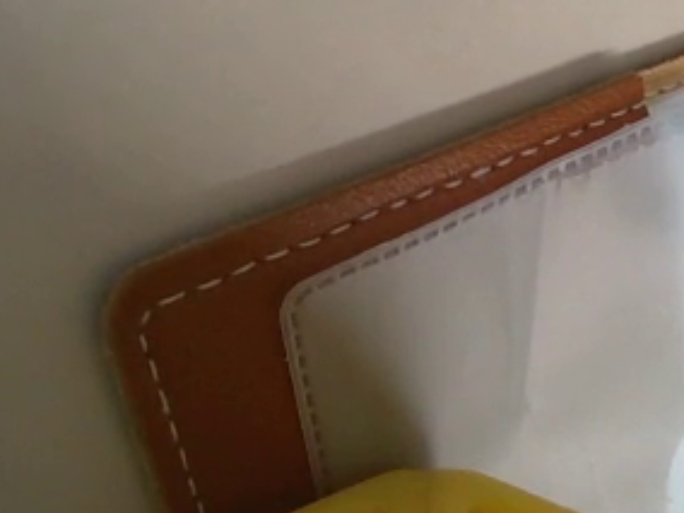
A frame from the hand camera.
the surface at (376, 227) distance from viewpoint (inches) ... 3.4
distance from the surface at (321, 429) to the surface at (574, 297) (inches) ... 1.2
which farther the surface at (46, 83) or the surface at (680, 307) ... surface at (680, 307)
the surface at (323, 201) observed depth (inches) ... 3.3
